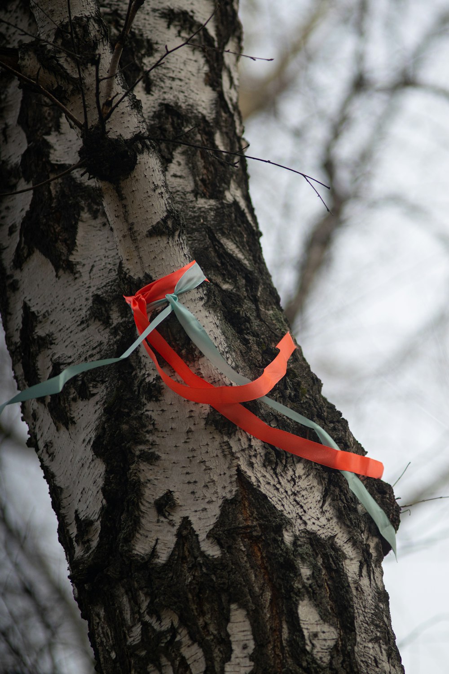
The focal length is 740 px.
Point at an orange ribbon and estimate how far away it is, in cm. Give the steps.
Pixel: (240, 392)
Edges: (127, 301), (377, 477)
Apparent span = sqrt((377 - 127)**2 + (477 - 301)**2) = 306 px
Actual span ~ 40.1 cm
Distance = focal length * actual span / apparent span = 740 * 40.1 / 306 = 97.0 cm
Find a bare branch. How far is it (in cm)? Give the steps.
Pixel: (157, 64)
Edges: (104, 116), (216, 11)
Apparent span = sqrt((216 - 104)**2 + (116 - 11)**2) = 154 px
Actual span ~ 18.9 cm
Distance = focal length * actual span / apparent span = 740 * 18.9 / 154 = 90.8 cm
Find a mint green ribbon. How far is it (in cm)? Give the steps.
Pixel: (297, 417)
Edges: (166, 298), (394, 532)
Apparent span = sqrt((394 - 166)**2 + (532 - 298)**2) = 327 px
Actual span ~ 42.8 cm
Distance = focal length * actual span / apparent span = 740 * 42.8 / 327 = 96.9 cm
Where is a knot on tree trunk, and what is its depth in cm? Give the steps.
Pixel: (107, 156)
Edges: (83, 142), (133, 169)
Apparent span = sqrt((133 - 83)**2 + (169 - 142)**2) = 57 px
Actual span ~ 7.2 cm
Distance = focal length * actual span / apparent span = 740 * 7.2 / 57 = 93.5 cm
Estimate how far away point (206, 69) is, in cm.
133.7
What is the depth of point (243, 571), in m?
0.880
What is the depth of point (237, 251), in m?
1.176
